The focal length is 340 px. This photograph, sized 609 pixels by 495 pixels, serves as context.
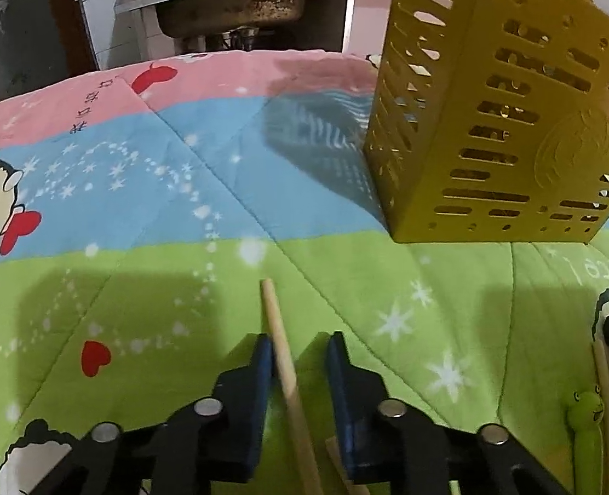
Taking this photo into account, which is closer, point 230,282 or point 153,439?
point 153,439

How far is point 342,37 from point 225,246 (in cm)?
97.6

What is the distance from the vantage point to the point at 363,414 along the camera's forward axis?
0.078m

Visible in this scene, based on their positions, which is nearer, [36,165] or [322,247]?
[322,247]

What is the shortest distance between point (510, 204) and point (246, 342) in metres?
0.131

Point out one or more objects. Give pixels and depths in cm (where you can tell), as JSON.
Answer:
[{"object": "blanket", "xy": [79, 186], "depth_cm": 16.1}, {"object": "steel sink", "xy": [233, 1], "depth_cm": 70.8}, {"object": "wooden chopstick", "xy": [285, 367], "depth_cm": 11.2}, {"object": "yellow slotted utensil holder", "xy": [512, 110], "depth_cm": 9.8}, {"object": "green frog-handled utensil", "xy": [586, 428]}]

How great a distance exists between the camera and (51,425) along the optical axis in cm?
9.0

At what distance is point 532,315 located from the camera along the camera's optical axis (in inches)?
5.09

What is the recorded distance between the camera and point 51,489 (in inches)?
1.64

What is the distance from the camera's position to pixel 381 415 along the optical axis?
74 millimetres

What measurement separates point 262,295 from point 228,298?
0.53 inches

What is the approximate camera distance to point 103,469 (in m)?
0.051

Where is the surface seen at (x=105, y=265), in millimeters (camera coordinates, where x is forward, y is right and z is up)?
(133, -89, -7)

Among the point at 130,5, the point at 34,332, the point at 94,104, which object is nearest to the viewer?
the point at 34,332

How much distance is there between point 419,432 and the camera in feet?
0.218

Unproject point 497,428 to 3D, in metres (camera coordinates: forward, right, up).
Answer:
(0.065, 0.048, -0.044)

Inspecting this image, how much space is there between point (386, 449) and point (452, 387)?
0.057 m

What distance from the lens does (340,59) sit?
24.9cm
